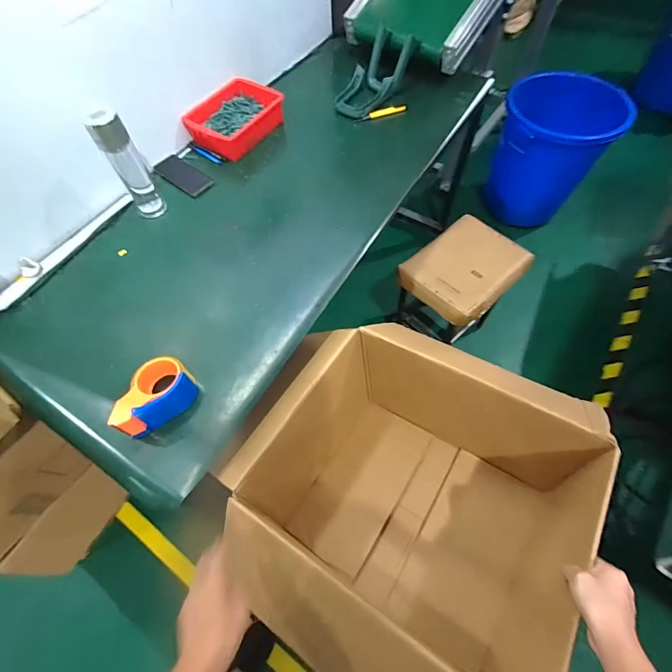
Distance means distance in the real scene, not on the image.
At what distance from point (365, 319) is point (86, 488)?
120.5cm

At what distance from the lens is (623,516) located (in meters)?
1.165

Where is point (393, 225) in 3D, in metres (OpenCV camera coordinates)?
(0.267, -0.510, 1.668)

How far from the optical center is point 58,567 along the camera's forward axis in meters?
1.034

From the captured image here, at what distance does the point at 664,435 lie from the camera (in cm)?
116.2

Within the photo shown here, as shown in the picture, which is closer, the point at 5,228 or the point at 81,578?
the point at 5,228

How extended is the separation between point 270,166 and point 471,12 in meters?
0.735

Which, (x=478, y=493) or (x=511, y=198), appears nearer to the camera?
(x=478, y=493)

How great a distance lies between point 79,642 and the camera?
3.790ft

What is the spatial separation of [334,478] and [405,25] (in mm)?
2386

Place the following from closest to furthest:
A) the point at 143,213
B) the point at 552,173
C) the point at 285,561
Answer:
the point at 285,561
the point at 143,213
the point at 552,173

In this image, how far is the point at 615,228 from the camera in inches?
62.71

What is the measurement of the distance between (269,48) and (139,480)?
1262mm

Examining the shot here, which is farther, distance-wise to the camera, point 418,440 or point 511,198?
point 511,198

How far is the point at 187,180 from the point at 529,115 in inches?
50.28

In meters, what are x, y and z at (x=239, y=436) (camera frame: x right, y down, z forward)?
(-0.183, 0.191, 0.684)

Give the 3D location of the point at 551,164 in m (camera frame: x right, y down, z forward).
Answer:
(0.848, -0.676, 1.417)

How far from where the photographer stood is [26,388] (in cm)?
71.5

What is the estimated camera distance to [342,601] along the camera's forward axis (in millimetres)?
517

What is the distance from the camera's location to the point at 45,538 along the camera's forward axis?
0.965 metres

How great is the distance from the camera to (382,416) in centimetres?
91.4

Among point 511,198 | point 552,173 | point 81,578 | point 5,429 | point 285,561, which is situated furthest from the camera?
point 511,198

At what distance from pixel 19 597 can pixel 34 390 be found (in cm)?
88.4
